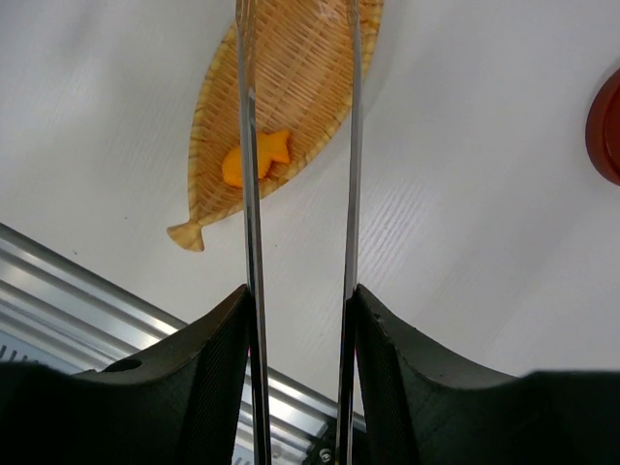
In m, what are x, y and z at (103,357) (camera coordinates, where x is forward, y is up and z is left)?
(0.379, -0.123, 0.208)

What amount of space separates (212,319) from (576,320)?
0.401 meters

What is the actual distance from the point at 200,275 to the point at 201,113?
0.150 meters

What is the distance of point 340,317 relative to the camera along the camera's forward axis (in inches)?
14.58

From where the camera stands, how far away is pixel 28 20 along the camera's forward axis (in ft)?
0.993

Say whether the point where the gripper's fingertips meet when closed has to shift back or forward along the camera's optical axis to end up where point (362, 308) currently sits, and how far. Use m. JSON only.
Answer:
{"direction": "back", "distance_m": 0.032}

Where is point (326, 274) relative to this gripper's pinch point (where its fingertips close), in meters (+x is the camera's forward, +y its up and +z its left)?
(0.210, -0.016, -0.020)

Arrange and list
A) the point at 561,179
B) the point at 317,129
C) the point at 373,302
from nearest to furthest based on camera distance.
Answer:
the point at 373,302
the point at 317,129
the point at 561,179

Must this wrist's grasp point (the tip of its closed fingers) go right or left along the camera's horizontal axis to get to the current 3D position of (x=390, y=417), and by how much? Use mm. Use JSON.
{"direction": "right", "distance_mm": 20}

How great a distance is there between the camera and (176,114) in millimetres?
321

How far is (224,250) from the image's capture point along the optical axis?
13.87 inches

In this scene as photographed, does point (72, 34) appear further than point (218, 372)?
Yes

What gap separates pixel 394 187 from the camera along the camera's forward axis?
337 mm

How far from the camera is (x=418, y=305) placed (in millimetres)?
367

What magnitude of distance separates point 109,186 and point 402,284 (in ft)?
0.927

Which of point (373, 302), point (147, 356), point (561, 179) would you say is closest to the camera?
point (147, 356)

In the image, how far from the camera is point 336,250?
13.88 inches

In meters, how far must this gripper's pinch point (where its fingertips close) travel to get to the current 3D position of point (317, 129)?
0.187

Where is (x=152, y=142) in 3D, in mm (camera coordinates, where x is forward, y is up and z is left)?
(327, 80, 136)

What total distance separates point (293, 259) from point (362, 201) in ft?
0.274

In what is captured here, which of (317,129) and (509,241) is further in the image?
(509,241)

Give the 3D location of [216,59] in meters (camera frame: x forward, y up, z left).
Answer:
(0.283, 0.132, 0.070)

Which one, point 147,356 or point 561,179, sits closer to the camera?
point 147,356

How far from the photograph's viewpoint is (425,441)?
6.0cm

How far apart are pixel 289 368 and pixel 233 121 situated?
24.4 centimetres

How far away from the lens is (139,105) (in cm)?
31.9

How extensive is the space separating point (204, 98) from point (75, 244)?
0.189 meters
